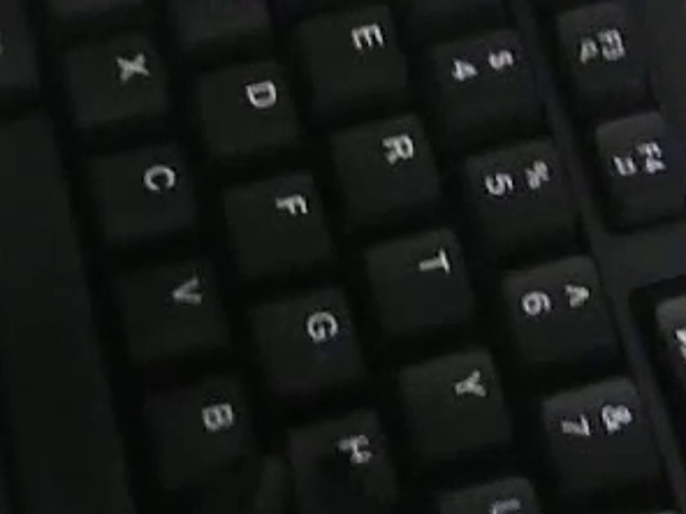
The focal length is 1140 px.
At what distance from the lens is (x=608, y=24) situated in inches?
7.26

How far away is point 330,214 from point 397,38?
32 mm

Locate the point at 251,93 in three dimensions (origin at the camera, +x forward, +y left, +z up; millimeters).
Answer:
(180, 14, 26)

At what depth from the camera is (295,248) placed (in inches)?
6.84

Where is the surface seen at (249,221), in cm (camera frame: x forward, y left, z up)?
(17.4, 1.4, 0.6)

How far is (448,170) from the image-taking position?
180 mm

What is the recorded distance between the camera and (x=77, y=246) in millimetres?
173

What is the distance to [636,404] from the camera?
0.556 ft

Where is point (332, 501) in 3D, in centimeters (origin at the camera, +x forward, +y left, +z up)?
(10.2, 0.1, -2.2)

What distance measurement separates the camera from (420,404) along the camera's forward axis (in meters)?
0.17

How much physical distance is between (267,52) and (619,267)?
6.4 cm

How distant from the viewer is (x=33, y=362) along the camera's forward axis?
0.17 meters

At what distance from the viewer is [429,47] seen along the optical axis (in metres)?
0.18

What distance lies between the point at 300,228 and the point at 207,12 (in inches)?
1.52

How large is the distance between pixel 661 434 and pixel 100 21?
0.11m

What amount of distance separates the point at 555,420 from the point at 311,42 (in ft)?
0.23

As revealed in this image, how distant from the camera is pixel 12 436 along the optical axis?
0.548ft

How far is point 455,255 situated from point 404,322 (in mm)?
13
